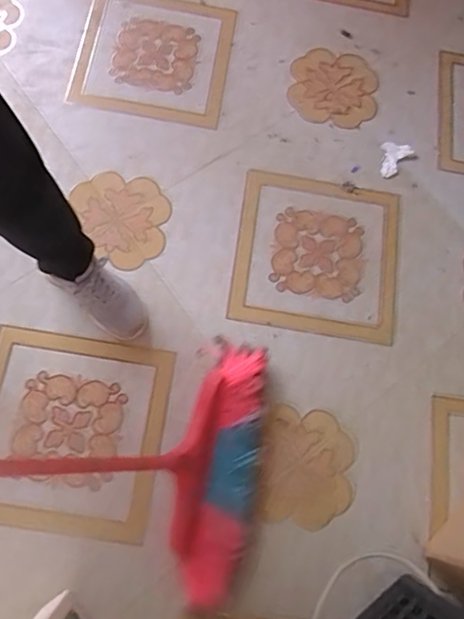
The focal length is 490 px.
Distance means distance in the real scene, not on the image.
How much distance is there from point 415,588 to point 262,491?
0.29 metres

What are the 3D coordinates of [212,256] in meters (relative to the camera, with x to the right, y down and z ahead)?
(-0.041, -0.109, 1.006)

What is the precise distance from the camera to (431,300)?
1016 millimetres

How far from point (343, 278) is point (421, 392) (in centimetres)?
27.2

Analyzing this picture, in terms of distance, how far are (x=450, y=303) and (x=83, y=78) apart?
3.084ft

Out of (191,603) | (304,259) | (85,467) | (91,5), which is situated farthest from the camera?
(91,5)

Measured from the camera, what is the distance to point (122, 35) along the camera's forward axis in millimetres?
1113

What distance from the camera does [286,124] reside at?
1.09 meters

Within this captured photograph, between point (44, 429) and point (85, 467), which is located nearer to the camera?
point (85, 467)

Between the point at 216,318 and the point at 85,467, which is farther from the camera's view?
the point at 216,318

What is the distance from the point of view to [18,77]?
3.541 feet

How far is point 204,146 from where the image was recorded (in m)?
1.08

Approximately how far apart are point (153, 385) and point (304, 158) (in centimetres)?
57.8

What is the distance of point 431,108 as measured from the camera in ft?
3.63

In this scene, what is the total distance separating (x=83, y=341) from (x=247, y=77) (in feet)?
2.30

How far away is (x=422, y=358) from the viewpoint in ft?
3.24

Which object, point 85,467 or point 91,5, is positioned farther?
point 91,5

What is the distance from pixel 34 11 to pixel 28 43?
0.281 ft

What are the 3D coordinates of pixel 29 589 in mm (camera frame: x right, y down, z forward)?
(-337, 465, 830)

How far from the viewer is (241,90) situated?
43.39 inches

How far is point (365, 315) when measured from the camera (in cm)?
99.2

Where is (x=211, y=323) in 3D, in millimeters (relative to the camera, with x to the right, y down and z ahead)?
(-40, 27, 966)

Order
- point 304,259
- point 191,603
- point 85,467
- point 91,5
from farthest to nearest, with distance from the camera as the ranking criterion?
1. point 91,5
2. point 304,259
3. point 191,603
4. point 85,467
